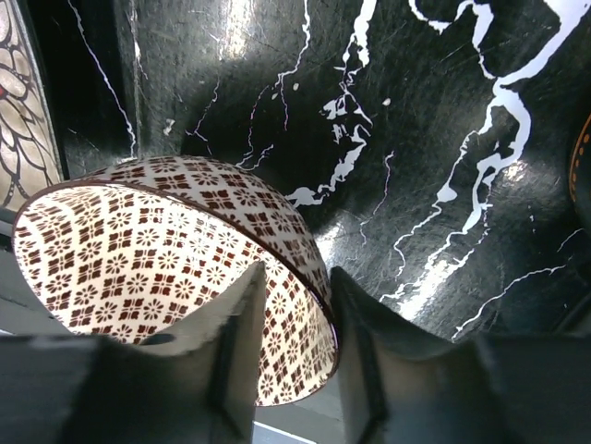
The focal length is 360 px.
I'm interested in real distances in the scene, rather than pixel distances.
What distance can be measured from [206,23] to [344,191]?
0.256 feet

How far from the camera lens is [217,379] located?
0.202 feet

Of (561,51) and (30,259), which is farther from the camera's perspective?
(30,259)

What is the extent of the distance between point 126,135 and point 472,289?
6.65 inches

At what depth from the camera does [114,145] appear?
0.530 ft

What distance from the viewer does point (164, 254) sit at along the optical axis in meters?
0.168

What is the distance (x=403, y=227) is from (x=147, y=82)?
4.61 inches

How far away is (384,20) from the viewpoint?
10.7cm

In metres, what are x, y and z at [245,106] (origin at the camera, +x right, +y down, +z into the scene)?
(-0.020, -0.045, 0.135)

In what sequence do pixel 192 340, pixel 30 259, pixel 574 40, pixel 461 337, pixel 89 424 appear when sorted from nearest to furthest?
1. pixel 89 424
2. pixel 192 340
3. pixel 574 40
4. pixel 30 259
5. pixel 461 337

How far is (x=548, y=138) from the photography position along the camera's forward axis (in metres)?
0.116

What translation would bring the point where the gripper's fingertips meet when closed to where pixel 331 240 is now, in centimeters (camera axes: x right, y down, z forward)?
(1.6, -1.3, 1.7)

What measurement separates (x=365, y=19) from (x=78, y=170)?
0.150 meters

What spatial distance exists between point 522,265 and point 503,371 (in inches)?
5.52

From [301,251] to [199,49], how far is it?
0.079 meters

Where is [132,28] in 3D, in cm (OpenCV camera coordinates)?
(-5.9, -7.0, 12.7)

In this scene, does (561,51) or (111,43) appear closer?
(561,51)

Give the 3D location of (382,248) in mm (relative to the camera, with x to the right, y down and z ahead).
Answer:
(37, 10, 162)

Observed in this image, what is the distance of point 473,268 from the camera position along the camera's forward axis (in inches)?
6.18

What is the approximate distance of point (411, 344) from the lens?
7.0 centimetres

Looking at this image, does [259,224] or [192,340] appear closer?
[192,340]

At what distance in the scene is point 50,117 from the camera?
0.126 metres

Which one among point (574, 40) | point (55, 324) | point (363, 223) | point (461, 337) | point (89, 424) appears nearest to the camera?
point (89, 424)

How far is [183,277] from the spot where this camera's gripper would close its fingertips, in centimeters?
5.9

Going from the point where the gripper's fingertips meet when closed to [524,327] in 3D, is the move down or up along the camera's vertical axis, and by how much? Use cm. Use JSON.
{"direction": "down", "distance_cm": 3.0}

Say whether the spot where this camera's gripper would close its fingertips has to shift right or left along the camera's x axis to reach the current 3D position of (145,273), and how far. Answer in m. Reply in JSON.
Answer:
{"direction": "left", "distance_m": 0.069}

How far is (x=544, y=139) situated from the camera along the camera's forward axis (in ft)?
0.384
